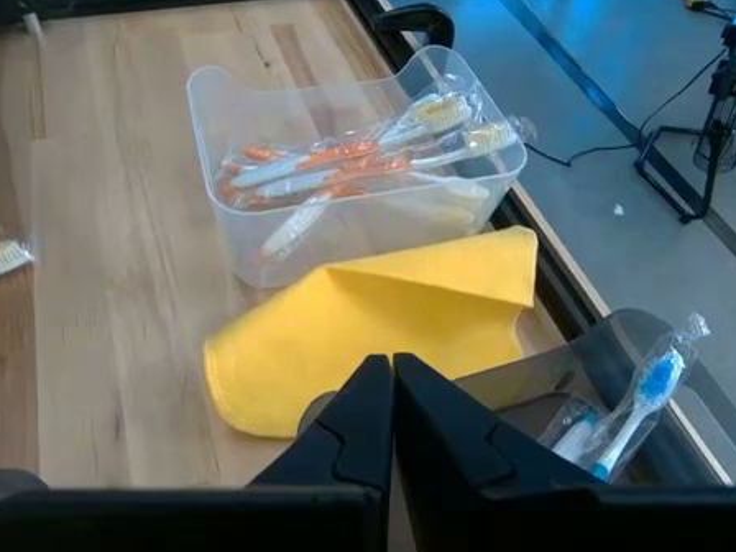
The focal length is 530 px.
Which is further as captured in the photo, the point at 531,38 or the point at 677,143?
the point at 531,38

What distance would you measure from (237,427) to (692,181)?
200.6cm

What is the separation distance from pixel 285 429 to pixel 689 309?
62.22 inches

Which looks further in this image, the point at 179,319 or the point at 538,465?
the point at 179,319

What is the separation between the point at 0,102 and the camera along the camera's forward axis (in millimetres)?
425

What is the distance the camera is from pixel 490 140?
1.108 ft

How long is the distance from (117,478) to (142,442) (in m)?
0.021

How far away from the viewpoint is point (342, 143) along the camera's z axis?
0.376 metres

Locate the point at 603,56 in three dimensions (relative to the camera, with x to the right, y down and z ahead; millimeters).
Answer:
(1024, -956, 2355)

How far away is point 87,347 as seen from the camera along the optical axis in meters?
0.310

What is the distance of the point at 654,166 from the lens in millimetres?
1883

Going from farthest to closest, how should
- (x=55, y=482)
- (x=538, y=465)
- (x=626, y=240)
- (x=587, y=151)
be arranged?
(x=587, y=151) → (x=626, y=240) → (x=55, y=482) → (x=538, y=465)

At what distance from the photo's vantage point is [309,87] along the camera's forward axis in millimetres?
483

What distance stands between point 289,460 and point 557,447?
10.70 inches

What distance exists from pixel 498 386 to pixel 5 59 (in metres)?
0.497

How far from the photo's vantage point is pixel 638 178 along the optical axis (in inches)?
73.76

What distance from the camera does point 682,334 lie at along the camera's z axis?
0.254 metres

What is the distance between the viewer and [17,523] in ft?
0.108

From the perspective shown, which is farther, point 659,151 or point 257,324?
point 659,151

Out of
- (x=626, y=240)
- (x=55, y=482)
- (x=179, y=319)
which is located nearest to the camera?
(x=55, y=482)

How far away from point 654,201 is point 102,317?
6.160 feet

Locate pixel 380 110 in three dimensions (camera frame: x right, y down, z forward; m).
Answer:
(0.010, -0.147, 0.476)

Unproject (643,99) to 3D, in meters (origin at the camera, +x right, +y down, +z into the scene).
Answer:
(1.108, -0.713, 2.185)
